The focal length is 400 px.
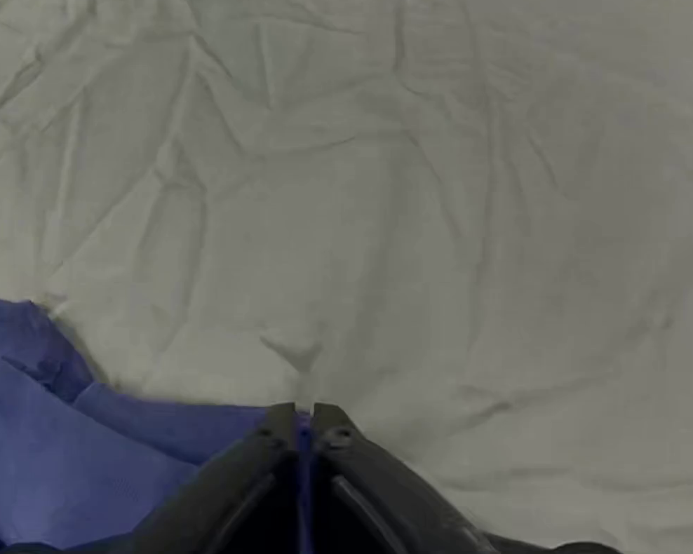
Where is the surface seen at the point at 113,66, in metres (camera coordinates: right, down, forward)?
(-0.125, -0.113, 0.170)

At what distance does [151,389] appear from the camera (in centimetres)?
11.9

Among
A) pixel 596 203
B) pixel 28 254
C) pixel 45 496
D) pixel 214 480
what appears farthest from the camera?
pixel 596 203

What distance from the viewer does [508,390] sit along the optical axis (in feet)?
0.417

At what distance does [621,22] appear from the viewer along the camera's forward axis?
0.227 meters

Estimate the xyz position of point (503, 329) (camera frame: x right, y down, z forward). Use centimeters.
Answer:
(5.6, 1.9, 13.5)

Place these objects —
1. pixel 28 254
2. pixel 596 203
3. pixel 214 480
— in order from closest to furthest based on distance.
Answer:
pixel 214 480 → pixel 28 254 → pixel 596 203

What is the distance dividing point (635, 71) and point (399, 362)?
0.254m

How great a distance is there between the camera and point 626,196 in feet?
0.525

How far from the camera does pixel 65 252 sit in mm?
133

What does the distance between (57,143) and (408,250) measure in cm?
17.0

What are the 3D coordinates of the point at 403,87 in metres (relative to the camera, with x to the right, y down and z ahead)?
(0.028, -0.089, 0.172)

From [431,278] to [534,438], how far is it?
2.66 inches

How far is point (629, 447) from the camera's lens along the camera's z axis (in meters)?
0.120

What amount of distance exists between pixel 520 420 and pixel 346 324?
0.069 metres

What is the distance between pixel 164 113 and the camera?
15.9cm

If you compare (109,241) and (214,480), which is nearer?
(214,480)

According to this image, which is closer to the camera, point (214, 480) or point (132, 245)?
point (214, 480)

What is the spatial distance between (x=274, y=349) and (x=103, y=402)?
0.063 meters

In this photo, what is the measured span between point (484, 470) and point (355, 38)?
0.668 feet

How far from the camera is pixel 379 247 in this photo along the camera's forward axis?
142 millimetres

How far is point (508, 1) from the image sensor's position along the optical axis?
0.214 metres

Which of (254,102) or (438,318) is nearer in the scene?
(438,318)
